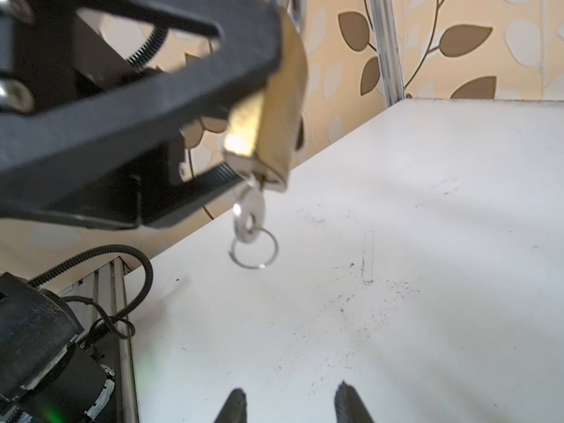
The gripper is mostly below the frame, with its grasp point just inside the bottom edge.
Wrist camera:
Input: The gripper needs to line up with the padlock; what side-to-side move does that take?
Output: Left 0.2 inches
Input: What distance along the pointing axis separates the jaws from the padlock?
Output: About 1.0 inches
